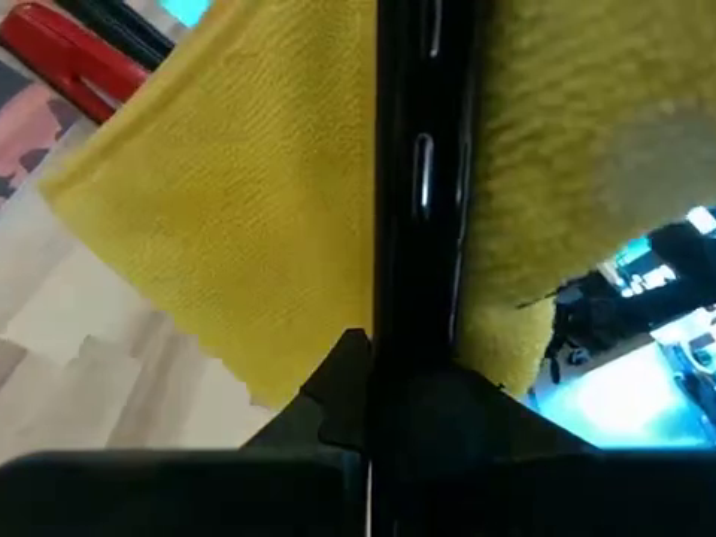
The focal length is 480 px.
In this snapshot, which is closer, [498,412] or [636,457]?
[636,457]

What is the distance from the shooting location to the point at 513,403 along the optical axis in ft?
0.234

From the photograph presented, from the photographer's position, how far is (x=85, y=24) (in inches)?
22.03

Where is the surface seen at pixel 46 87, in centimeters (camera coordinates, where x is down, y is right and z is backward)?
(-17.6, -30.2, -45.8)

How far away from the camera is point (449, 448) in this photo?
6.6 centimetres

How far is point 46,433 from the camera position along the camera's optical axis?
287 mm

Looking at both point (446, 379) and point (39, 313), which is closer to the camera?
point (446, 379)

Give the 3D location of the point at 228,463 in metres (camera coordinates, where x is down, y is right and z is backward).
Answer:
(0.015, -0.010, -0.036)

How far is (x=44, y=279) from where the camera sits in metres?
0.343

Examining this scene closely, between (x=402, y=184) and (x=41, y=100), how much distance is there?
0.470 metres

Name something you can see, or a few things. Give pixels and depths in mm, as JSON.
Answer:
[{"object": "black smartphone", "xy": [409, 194], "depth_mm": 81}]

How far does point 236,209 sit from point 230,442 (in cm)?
30.3

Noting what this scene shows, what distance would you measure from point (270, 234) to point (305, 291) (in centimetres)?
1.6

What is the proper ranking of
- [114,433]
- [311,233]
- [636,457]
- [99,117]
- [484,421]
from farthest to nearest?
1. [99,117]
2. [114,433]
3. [311,233]
4. [484,421]
5. [636,457]

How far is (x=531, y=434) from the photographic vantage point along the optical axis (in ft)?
0.206

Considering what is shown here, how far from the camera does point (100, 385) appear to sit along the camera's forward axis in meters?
0.328

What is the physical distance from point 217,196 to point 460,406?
3.11 inches

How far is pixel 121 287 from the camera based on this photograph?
38.8 centimetres
